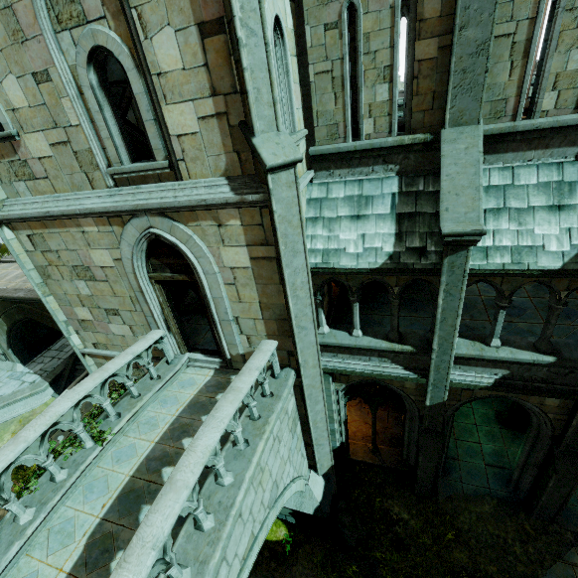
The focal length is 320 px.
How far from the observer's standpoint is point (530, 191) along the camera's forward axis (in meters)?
6.40

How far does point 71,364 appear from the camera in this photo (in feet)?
55.7

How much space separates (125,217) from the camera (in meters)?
6.74

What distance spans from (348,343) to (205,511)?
203 inches

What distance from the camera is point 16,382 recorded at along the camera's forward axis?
54.1 ft

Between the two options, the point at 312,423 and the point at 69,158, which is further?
the point at 312,423

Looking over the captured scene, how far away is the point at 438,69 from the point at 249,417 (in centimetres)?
775

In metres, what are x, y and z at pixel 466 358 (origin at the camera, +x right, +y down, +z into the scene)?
(4.28, 1.68, 7.86)

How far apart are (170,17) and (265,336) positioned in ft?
19.7

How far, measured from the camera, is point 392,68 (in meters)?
6.37

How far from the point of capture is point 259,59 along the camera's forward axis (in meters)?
4.72

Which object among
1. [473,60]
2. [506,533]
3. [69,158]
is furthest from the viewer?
[506,533]

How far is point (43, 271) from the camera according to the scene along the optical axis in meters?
8.55

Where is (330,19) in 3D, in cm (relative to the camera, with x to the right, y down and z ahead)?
(79, -523, 622)

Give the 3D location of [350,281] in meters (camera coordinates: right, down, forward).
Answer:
(1.48, -0.18, 7.83)

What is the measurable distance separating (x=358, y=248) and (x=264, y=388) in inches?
147

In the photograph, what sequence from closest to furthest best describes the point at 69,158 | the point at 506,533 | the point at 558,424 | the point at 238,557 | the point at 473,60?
the point at 238,557
the point at 473,60
the point at 69,158
the point at 558,424
the point at 506,533

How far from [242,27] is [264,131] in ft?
4.42

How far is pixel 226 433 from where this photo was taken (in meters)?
6.50

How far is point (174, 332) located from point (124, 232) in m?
2.87

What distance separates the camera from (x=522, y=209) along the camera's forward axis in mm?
6404

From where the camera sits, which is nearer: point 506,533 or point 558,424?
point 558,424

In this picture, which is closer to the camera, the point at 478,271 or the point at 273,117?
the point at 273,117
